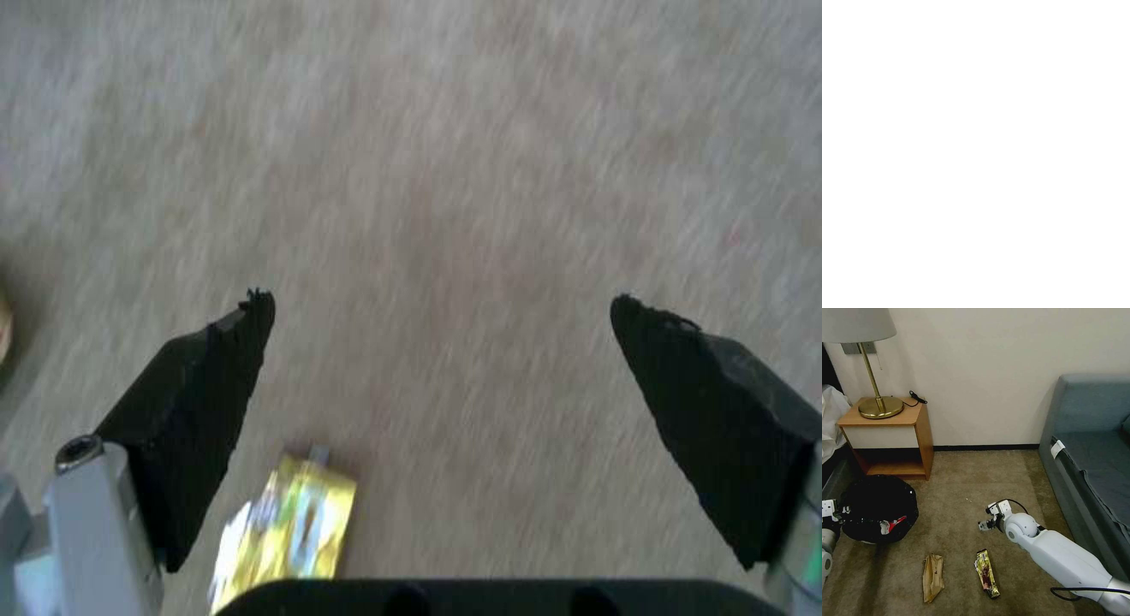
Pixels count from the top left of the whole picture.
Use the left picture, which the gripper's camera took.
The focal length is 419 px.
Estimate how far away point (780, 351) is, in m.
0.27
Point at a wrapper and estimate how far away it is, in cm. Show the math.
Pixel: (287, 530)
Edges: (227, 522), (342, 551)
Apparent span = √((342 - 227)² + (551 - 522)²) = 119 px
Actual span ≈ 7.0 cm
Depth = focal length · actual span / apparent span = 419 · 7.0 / 119 = 24.6 cm
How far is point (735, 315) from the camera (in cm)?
27.4
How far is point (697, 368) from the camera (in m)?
0.09
